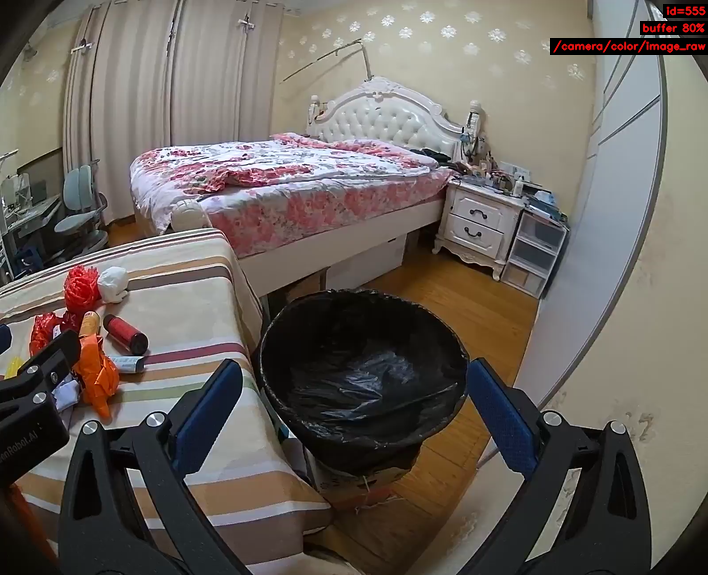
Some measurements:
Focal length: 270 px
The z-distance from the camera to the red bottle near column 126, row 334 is 18.5 cm.
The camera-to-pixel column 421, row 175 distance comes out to 143.3 cm.
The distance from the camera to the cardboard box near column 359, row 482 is 39.9 cm.
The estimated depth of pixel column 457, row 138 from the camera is 181.2 cm.
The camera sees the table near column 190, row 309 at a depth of 26.2 cm.
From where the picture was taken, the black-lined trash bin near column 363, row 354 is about 46.5 cm away.
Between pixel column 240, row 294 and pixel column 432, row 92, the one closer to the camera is pixel column 240, row 294.
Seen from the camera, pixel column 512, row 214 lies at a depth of 145.8 cm.
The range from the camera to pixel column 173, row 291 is 28.2 cm.
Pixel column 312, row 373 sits 42.0 cm from the camera.
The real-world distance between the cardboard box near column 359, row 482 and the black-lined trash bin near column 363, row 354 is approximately 24.6 cm.
